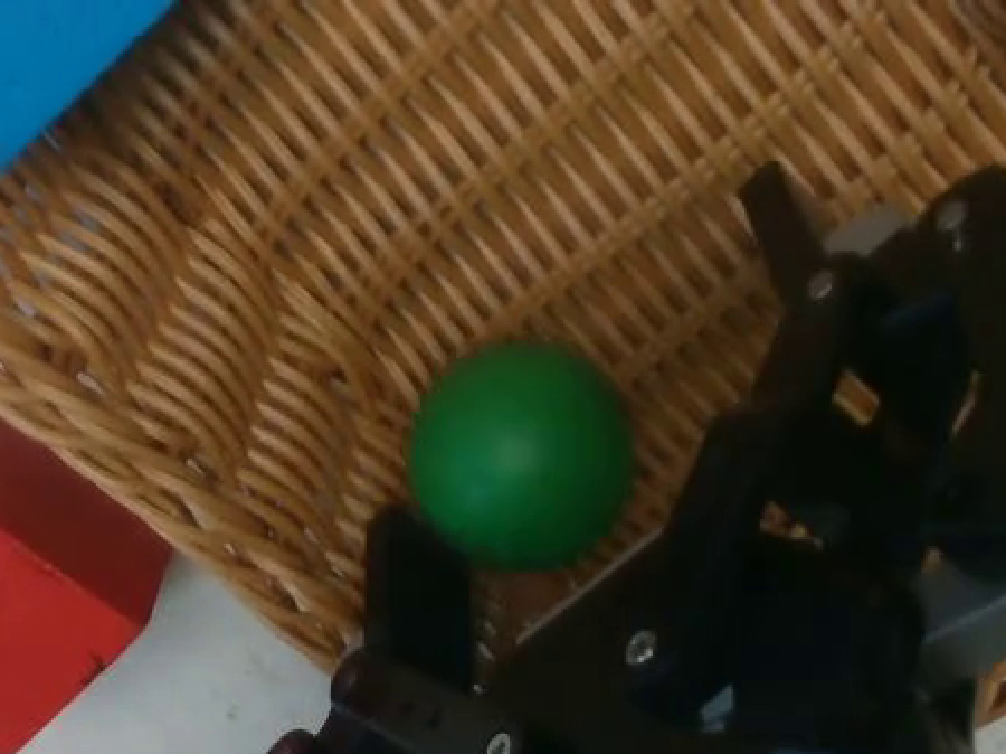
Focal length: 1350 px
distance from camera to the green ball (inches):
10
